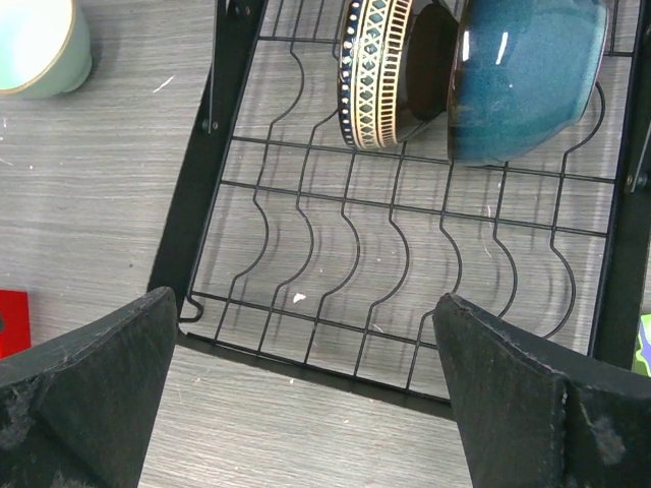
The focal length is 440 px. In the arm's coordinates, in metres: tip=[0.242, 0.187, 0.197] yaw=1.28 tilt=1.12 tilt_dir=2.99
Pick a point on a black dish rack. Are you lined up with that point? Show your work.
Black dish rack: at (322, 234)
Spot straight below the gripper: (370, 326)
Offset right in the picture ≈ -0.039 m
Offset up in the picture ≈ 0.073 m
Picture right, in the arm's axes = (cos(yaw), sin(yaw)) = (cos(1.28), sin(1.28)) = (0.287, 0.958)
Picture up, in the arm's axes = (-sin(yaw), cos(yaw)) = (-0.958, 0.287)
Move = offset right × picture right + offset up × picture up = -0.039 × (0.287, 0.958) + 0.073 × (-0.958, 0.287) = (-0.081, -0.016) m
New position = tip + move = (0.242, 0.187) + (-0.081, -0.016) = (0.161, 0.171) m
Distance to move = √((-0.081)² + (-0.016)²) = 0.083 m
Lined up (within 0.02 m)? 0.083 ≥ 0.02, so no
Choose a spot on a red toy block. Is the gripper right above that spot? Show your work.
Red toy block: at (8, 300)
Spot straight below the gripper: (370, 326)
Offset right in the picture ≈ -0.321 m
Offset up in the picture ≈ 0.027 m
Picture right, in the arm's axes = (cos(yaw), sin(yaw)) = (cos(1.28), sin(1.28)) = (0.287, 0.958)
Picture up, in the arm's axes = (-sin(yaw), cos(yaw)) = (-0.958, 0.287)
Move = offset right × picture right + offset up × picture up = -0.321 × (0.287, 0.958) + 0.027 × (-0.958, 0.287) = (-0.118, -0.300) m
New position = tip + move = (0.242, 0.187) + (-0.118, -0.300) = (0.124, -0.113) m
Distance to move = √((-0.118)² + (-0.300)²) = 0.322 m
Lined up (within 0.02 m)? 0.322 ≥ 0.02, so no
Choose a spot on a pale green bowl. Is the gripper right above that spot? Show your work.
Pale green bowl: at (25, 46)
Spot straight below the gripper: (370, 326)
Offset right in the picture ≈ -0.311 m
Offset up in the picture ≈ 0.261 m
Picture right, in the arm's axes = (cos(yaw), sin(yaw)) = (cos(1.28), sin(1.28)) = (0.287, 0.958)
Picture up, in the arm's axes = (-sin(yaw), cos(yaw)) = (-0.958, 0.287)
Move = offset right × picture right + offset up × picture up = -0.311 × (0.287, 0.958) + 0.261 × (-0.958, 0.287) = (-0.339, -0.223) m
New position = tip + move = (0.242, 0.187) + (-0.339, -0.223) = (-0.097, -0.036) m
Distance to move = √((-0.339)² + (-0.223)²) = 0.406 m
Lined up (within 0.02 m)? 0.406 ≥ 0.02, so no
